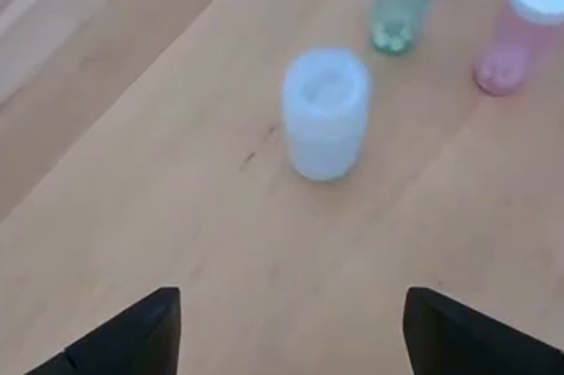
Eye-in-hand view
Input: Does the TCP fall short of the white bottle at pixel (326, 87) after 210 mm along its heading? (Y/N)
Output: N
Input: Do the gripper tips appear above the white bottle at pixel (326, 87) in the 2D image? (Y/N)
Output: N.
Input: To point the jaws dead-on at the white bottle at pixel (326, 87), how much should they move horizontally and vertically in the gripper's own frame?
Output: Move the gripper 0.8 in to the right and 1.5 in up.
